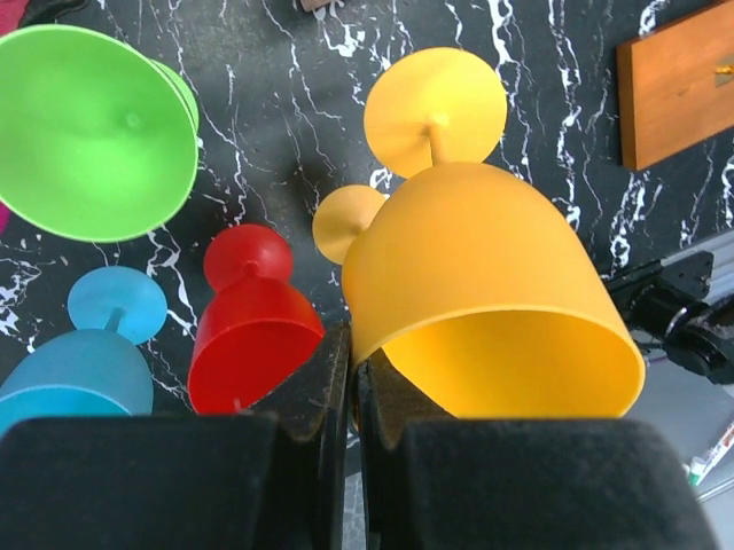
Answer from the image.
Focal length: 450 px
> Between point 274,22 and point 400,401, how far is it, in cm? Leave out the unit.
32.1
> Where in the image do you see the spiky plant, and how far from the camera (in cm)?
Spiky plant not visible
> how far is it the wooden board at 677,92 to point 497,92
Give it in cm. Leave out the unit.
31.4
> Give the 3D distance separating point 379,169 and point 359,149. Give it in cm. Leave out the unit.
2.5
